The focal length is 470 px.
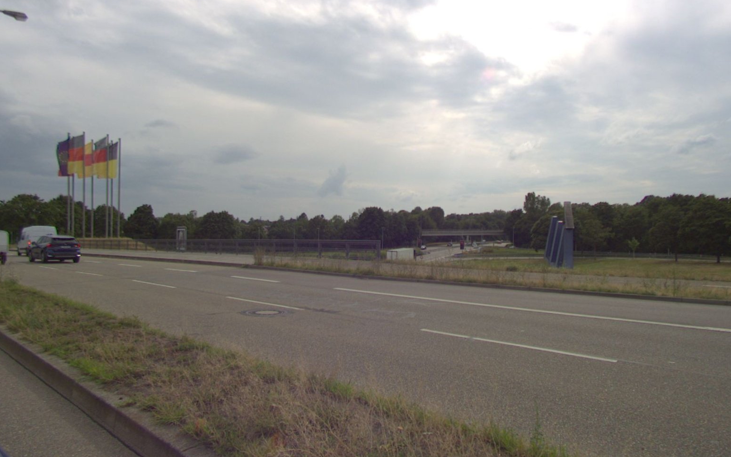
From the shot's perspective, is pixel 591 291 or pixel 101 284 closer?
pixel 591 291

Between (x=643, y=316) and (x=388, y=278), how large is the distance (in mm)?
9701

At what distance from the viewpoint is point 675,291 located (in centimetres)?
1358

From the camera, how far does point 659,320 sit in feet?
30.3

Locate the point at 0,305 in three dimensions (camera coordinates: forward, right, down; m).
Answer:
(8.04, -6.15, 1.26)

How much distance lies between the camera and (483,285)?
15.8 meters

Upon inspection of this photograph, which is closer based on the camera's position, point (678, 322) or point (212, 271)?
point (678, 322)

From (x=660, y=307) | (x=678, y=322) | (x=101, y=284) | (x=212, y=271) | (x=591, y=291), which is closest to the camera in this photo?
(x=678, y=322)

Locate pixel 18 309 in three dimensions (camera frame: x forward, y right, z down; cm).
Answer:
(767, -559, 126)

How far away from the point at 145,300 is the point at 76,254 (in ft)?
60.6

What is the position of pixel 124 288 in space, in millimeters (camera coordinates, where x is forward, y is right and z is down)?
(14193, -7202, 1740)

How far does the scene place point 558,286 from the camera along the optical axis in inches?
585

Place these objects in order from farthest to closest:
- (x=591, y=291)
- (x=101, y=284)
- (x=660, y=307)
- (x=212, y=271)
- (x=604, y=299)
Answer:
(x=212, y=271)
(x=101, y=284)
(x=591, y=291)
(x=604, y=299)
(x=660, y=307)

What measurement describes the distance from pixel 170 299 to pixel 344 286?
6.06m

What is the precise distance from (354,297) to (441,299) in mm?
2356

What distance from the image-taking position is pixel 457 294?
45.8 feet

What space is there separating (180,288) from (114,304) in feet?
12.8

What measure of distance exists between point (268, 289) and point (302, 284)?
247 centimetres

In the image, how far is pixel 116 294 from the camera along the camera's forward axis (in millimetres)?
12691

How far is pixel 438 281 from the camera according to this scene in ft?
55.5

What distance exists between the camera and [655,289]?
13844 mm

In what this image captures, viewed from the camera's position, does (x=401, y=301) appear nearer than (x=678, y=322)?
No

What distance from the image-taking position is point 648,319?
31.1 feet
